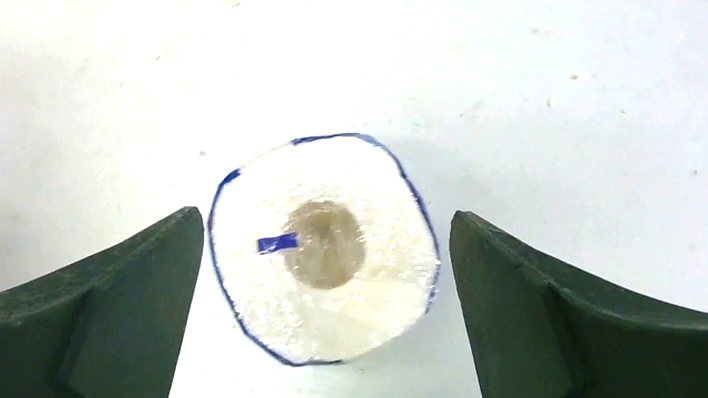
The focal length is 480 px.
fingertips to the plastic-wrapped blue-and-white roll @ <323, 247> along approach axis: 3 centimetres
